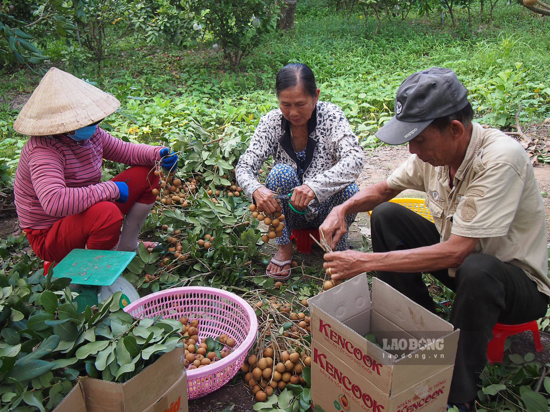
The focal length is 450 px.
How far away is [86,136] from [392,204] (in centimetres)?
153

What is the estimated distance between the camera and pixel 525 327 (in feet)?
5.70

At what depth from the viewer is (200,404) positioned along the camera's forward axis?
5.95 ft

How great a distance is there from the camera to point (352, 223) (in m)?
3.10

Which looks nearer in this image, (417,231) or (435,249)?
(435,249)

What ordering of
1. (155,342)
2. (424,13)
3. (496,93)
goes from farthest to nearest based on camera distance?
(424,13) > (496,93) > (155,342)

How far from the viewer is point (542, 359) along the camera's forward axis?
1.86m

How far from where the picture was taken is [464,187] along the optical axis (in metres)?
1.67

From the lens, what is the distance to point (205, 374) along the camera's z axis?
5.57 ft

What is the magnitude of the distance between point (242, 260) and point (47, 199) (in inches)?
42.1

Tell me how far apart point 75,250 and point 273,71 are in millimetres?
5255

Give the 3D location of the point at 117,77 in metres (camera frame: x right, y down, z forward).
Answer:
(-2.38, -1.94, 6.72)

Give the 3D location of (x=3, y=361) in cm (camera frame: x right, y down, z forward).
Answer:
(-79, 46, 131)

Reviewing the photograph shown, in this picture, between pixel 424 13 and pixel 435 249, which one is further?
pixel 424 13

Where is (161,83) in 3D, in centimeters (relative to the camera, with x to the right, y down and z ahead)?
(-163, -177, 644)

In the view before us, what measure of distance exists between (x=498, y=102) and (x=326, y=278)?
3.06 m

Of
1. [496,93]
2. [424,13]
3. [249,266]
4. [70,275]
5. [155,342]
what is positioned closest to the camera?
[155,342]

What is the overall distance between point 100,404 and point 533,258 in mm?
1541

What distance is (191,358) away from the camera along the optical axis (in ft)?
6.27

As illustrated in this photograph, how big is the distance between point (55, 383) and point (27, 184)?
3.84 feet

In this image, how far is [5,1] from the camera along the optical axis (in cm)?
296

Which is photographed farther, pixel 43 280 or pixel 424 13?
pixel 424 13

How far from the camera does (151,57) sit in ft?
25.1
